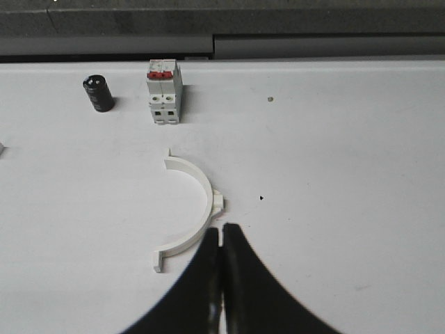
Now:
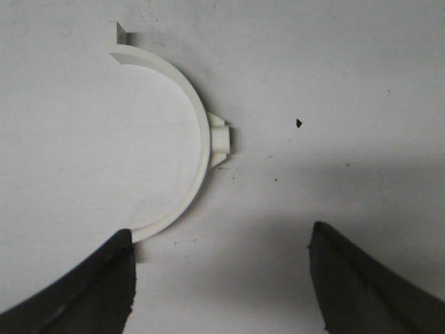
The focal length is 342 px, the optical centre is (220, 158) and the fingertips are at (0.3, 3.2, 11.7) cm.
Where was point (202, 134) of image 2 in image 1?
[208, 197]
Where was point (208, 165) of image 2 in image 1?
[210, 214]
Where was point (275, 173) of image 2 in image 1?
[248, 223]
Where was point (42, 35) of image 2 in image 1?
[127, 156]
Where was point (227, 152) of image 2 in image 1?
[221, 207]
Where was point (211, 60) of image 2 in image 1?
[215, 168]
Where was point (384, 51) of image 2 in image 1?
[305, 166]
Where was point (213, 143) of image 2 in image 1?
[214, 202]
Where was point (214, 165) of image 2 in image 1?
[213, 215]
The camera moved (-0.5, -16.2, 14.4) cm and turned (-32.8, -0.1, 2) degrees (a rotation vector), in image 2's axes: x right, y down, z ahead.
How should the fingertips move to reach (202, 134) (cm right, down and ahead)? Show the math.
In image 1: (208, 197)
Lens distortion: small
Corrected for the turn = (208, 197) rotated by (32.8, 0.1, -2) degrees = (205, -10)
Shift in y = -10 - 134 = -144 px
Pixels from centre = -10 - 158 = -168 px
Depth = (focal length * move down - pixels from centre * move ahead) / shift = (342 * (-16.2) - (-168) * 14.4) / (-144) = (-5540.4 - (-2419.2)) / (-144) = -3121.2 / (-144) = 21.7 cm
Right of the camera = (x - centre x) * depth / focal length = (202 - 220) * 21.7 / 342 = -1.1 cm
Down from the camera = (y - centre y) * depth / focal length = (134 - 158) * 21.7 / 342 = -1.5 cm
From the fingertips = (right, down, depth) - fingertips = (-1.1, -1.5, 21.7) - (0.3, 3.2, 11.7) = (-1.4, -4.7, 10.0) cm
Would closing now pinch that exact spot? no
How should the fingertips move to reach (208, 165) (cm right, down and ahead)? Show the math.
In image 1: (210, 214)
Lens distortion: small
Corrected for the turn = (210, 214) rotated by (32.8, 0.1, -2) degrees = (208, 10)
Shift in y = 10 - 165 = -155 px
Pixels from centre = 10 - 158 = -148 px
Depth = (focal length * move down - pixels from centre * move ahead) / shift = (342 * (-16.2) - (-148) * 14.4) / (-155) = (-5540.4 - (-2131.2)) / (-155) = -3409.2 / (-155) = 22.0 cm
Right of the camera = (x - centre x) * depth / focal length = (208 - 220) * 22.0 / 342 = -0.8 cm
Down from the camera = (y - centre y) * depth / focal length = (165 - 158) * 22.0 / 342 = 0.5 cm
From the fingertips = (right, down, depth) - fingertips = (-0.8, 0.5, 22.0) - (0.3, 3.2, 11.7) = (-1.1, -2.7, 10.3) cm
Would closing now pinch that exact spot? no
